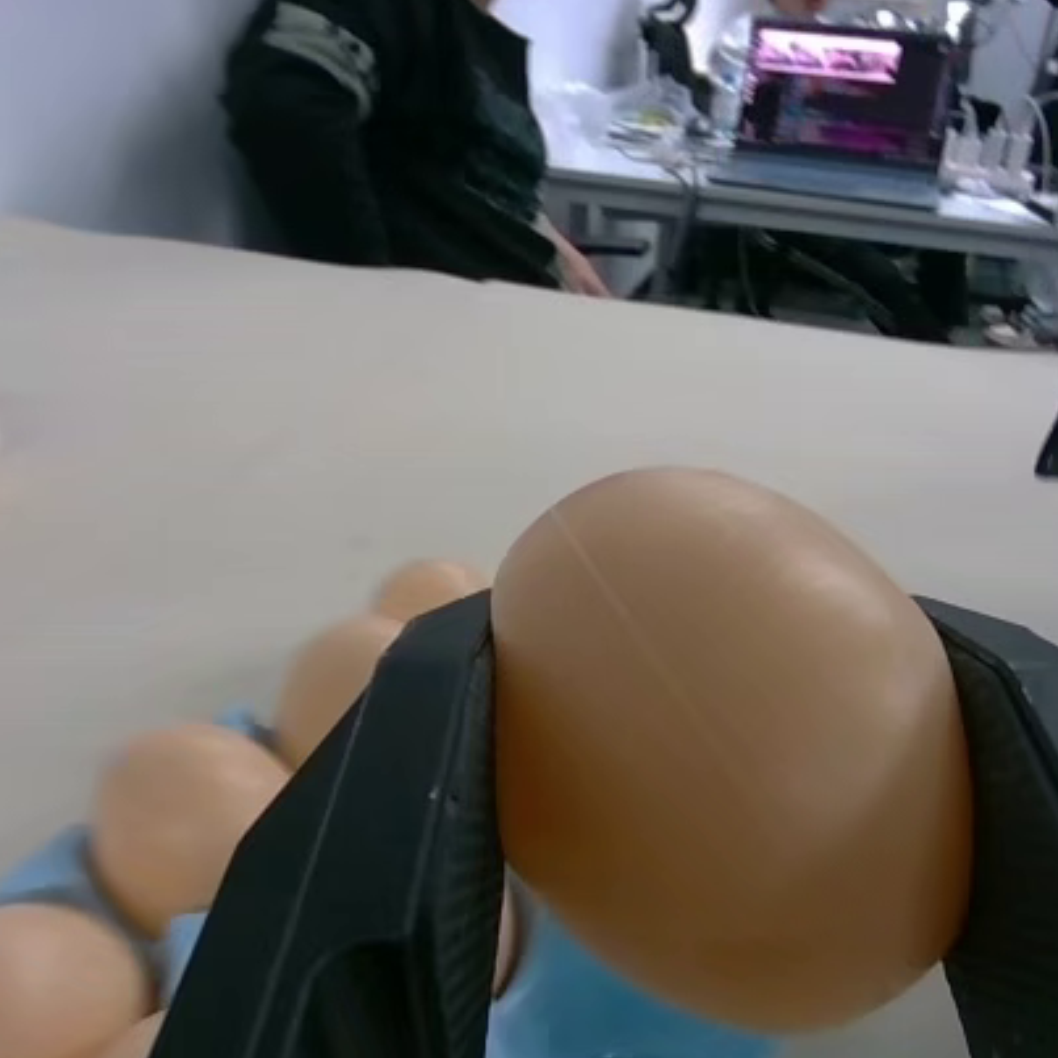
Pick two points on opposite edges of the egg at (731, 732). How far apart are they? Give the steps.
Real size ≈ 4.6 cm
Edge pixels: (726, 477), (738, 1025)
Apparent size = sqrt((738 - 726)^2 + (1025 - 477)^2) = 548 px
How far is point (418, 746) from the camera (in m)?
0.07
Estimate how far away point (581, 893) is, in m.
0.08
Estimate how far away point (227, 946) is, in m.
0.06
